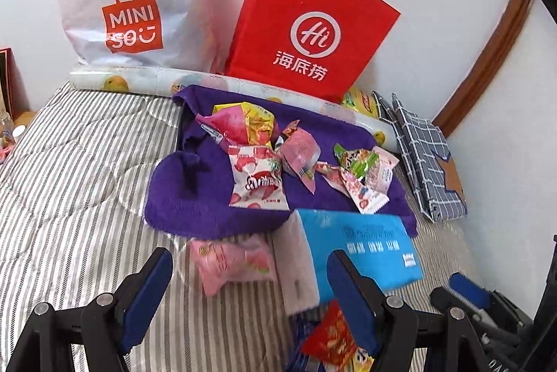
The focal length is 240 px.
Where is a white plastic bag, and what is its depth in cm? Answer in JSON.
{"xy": [161, 11], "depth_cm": 24.5}
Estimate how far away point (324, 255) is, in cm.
18.4
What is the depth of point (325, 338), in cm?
14.4
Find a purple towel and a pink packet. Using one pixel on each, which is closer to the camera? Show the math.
Purple towel: at (194, 172), depth ≈ 25.7 cm
Pink packet: at (248, 260), depth ≈ 19.6 cm
Compare the depths: 19.6 < 25.7
Answer: pink packet
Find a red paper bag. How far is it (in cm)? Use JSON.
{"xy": [308, 31], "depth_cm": 31.9}
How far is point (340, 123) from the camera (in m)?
0.40
